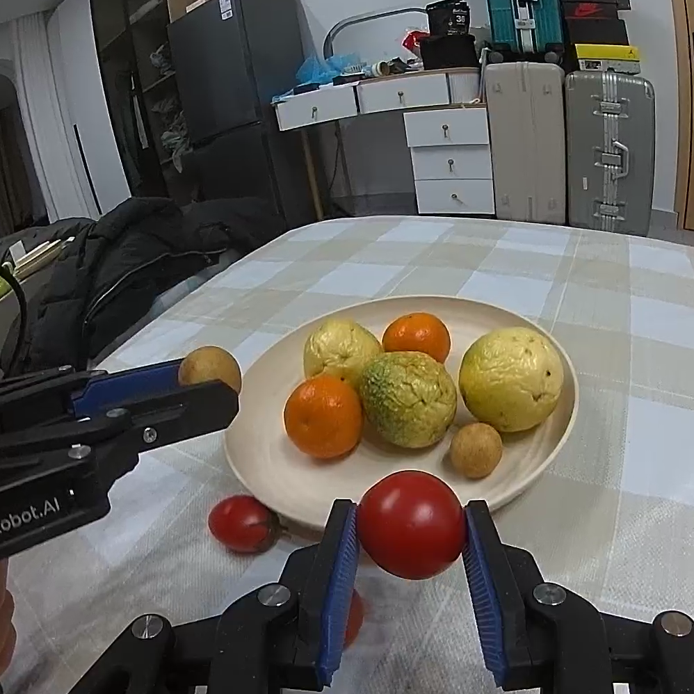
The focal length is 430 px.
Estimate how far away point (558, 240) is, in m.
0.473
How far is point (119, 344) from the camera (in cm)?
61.0
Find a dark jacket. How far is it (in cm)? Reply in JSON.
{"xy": [143, 248], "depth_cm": 66.9}
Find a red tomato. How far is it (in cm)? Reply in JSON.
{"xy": [409, 518], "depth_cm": 10.9}
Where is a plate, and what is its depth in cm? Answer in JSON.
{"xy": [302, 487], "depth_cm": 21.6}
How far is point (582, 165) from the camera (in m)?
1.570
